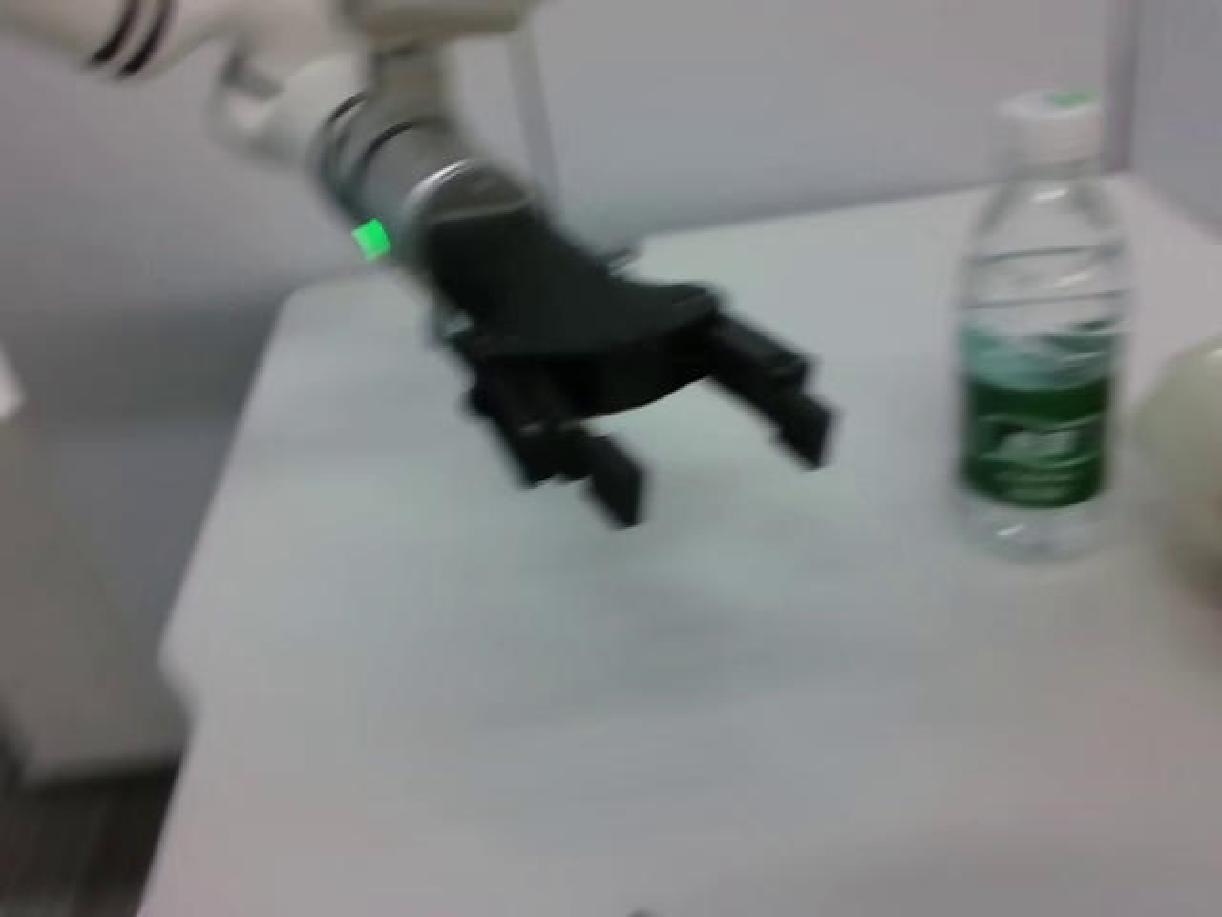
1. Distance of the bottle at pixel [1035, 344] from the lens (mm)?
415 millimetres or so.
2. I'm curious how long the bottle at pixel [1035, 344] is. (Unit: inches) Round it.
7 inches or so.
